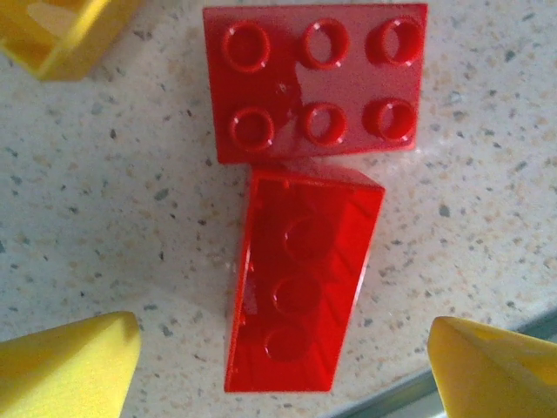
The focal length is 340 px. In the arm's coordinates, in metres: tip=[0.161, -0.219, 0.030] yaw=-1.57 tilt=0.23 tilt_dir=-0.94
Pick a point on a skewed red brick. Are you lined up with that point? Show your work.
Skewed red brick: at (300, 292)
Spot straight below the gripper: (281, 329)
Gap right in the picture ~ 0.006 m
Gap up in the picture ~ 0.011 m
Picture right, in the arm's axes = (cos(yaw), sin(yaw)) = (cos(-1.57), sin(-1.57)) = (0.001, -1.000)
Picture up, in the arm's axes = (-sin(yaw), cos(yaw)) = (1.000, 0.001)
Move = gap right * picture right + gap up * picture up = 0.006 * (0.001, -1.000) + 0.011 * (1.000, 0.001) = (0.011, -0.006) m
New position = tip + move = (0.161, -0.219) + (0.011, -0.006) = (0.172, -0.225) m
Distance to move = sqrt(0.011**2 + (-0.006)**2) = 0.013 m
Lined up (within 0.02 m)? 0.013 < 0.02, so yes
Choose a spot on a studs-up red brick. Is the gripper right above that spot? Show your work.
Studs-up red brick: at (318, 83)
Spot straight below the gripper: (281, 329)
Gap right in the picture ~ 0.008 m
Gap up in the picture ~ 0.064 m
Picture right, in the arm's axes = (cos(yaw), sin(yaw)) = (cos(-1.57), sin(-1.57)) = (0.001, -1.000)
Picture up, in the arm's axes = (-sin(yaw), cos(yaw)) = (1.000, 0.001)
Move = gap right * picture right + gap up * picture up = 0.008 * (0.001, -1.000) + 0.064 * (1.000, 0.001) = (0.064, -0.008) m
New position = tip + move = (0.161, -0.219) + (0.064, -0.008) = (0.225, -0.227) m
Distance to move = sqrt(0.064**2 + (-0.008)**2) = 0.064 m
Lined up (within 0.02 m)? 0.064 >= 0.02, so no
